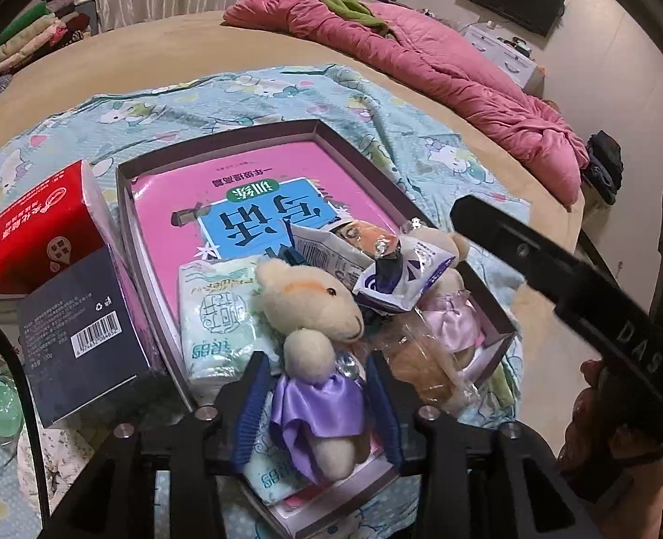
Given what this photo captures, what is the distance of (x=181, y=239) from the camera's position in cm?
19.7

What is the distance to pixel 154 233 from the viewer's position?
0.193 meters

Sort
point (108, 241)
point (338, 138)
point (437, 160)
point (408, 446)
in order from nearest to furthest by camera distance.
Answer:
point (408, 446) < point (108, 241) < point (338, 138) < point (437, 160)

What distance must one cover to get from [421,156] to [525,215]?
0.176 m

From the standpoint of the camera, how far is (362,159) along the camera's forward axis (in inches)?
10.88

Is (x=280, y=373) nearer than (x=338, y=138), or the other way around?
(x=280, y=373)

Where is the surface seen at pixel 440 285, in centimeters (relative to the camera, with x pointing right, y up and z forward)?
(7.0, -1.0, 17.3)

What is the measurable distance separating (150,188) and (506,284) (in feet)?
1.183

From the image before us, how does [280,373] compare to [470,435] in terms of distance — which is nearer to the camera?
[470,435]

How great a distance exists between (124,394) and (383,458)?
0.486 feet

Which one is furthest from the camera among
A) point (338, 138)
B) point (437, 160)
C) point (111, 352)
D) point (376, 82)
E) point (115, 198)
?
point (376, 82)

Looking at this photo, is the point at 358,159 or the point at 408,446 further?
the point at 358,159

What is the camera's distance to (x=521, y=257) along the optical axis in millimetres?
96

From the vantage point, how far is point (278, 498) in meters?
0.100

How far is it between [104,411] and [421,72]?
0.798 meters

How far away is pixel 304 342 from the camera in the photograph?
10.7 cm

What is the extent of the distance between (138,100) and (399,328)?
0.466 meters

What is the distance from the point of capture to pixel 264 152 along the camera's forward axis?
278 millimetres

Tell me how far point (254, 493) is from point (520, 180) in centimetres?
61.1

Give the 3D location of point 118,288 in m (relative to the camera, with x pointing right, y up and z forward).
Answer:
(-0.100, -0.008, 0.107)

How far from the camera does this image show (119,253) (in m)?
0.142

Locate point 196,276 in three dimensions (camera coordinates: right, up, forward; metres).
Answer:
(-0.075, -0.003, 0.146)

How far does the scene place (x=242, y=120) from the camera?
325 millimetres
